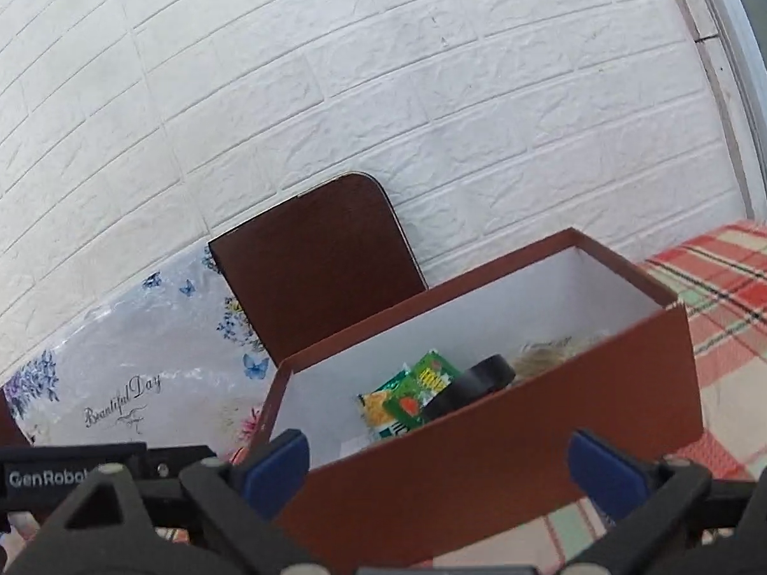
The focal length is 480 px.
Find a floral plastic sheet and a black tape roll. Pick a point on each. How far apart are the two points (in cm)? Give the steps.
Floral plastic sheet: pixel (169, 363), depth ≈ 49.8 cm
Black tape roll: pixel (491, 374), depth ≈ 31.1 cm
Difference in the image plane ≈ 36.0 cm
Depth difference = 49.8 − 31.1 = 18.7 cm
Distance = √(difference in the image plane² + depth difference²) = √(36.0² + 18.7²) = 40.6 cm
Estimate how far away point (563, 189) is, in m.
0.521
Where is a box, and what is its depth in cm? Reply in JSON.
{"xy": [484, 469], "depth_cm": 24.1}
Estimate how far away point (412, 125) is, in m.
0.480
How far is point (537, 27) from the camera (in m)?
0.458
